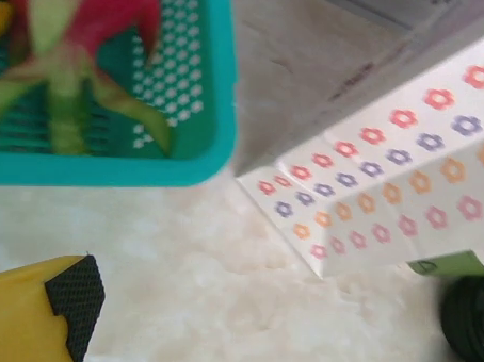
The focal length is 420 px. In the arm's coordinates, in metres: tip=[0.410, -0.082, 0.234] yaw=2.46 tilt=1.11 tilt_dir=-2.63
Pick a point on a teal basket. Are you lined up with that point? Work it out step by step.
Teal basket: pixel (210, 27)
Where the gripper would land if lowered straight down: (88, 332)
Offset right in the image ≈ 0.006 m
Offset up in the image ≈ 0.162 m
Image right, in the arm's axes = (cos(yaw), sin(yaw)) = (cos(2.46), sin(2.46)) = (-0.777, 0.630)
Image up, in the arm's axes = (-sin(yaw), cos(yaw)) = (-0.630, -0.777)
Move = offset right × image right + offset up × image up = 0.006 × (-0.777, 0.630) + 0.162 × (-0.630, -0.777) = (-0.107, -0.122) m
New position = tip + move = (0.410, -0.082) + (-0.107, -0.122) = (0.303, -0.204) m
Length of the move = √((-0.107)² + (-0.122)²) = 0.162 m
Lined up (within 0.02 m)? 0.162 ≥ 0.02, so no
